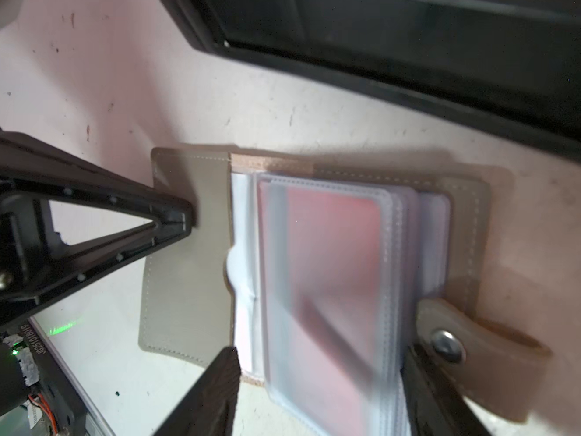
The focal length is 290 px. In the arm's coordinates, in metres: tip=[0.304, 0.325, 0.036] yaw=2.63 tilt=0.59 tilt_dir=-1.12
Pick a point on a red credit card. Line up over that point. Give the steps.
Red credit card: pixel (327, 250)
Spot straight below the gripper: (338, 345)
Error right in the image ≈ -0.004 m
Error up in the image ≈ 0.032 m
Image right, in the arm's axes = (cos(yaw), sin(yaw)) = (cos(2.63), sin(2.63)) = (-0.872, 0.490)
Image up, in the arm's axes = (-sin(yaw), cos(yaw)) = (-0.490, -0.872)
Move = error right × image right + error up × image up = -0.004 × (-0.872, 0.490) + 0.032 × (-0.490, -0.872) = (-0.012, -0.030) m
Target = tip + move = (0.304, 0.325) + (-0.012, -0.030) = (0.292, 0.295) m
Length of the move = √((-0.012)² + (-0.030)²) = 0.032 m
Lined up before the move (within 0.02 m)? 0.032 ≥ 0.02, so no
